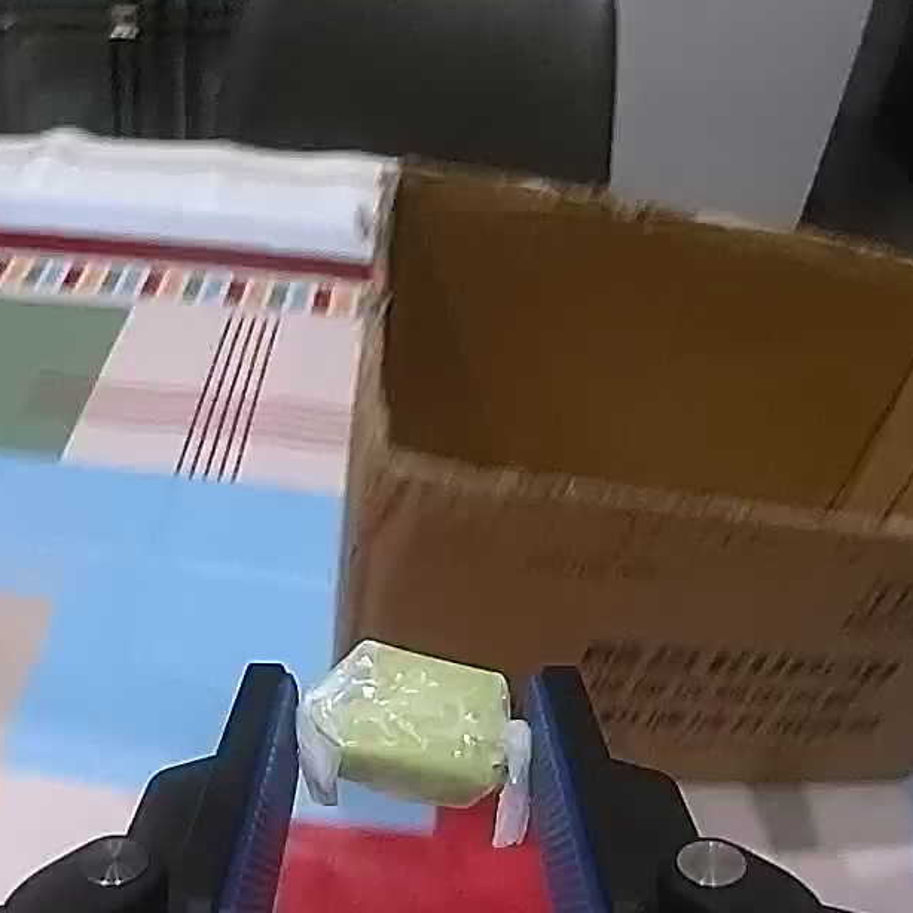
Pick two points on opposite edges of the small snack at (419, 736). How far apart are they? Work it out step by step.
Actual span ≈ 1.9 cm
Edges: (405, 797), (437, 659)
Span in the image = √((437 - 405)² + (797 - 659)²) = 142 px
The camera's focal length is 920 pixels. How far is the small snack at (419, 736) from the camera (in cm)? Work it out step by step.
Distance = focal length × actual span / span in the image = 920 × 1.9 / 142 = 12.3 cm
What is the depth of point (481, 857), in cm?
28.3
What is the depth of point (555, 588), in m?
0.224
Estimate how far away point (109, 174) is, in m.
0.592
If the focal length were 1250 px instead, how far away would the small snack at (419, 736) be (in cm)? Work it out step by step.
Distance = focal length × actual span / span in the image = 1250 × 1.9 / 142 = 16.7 cm
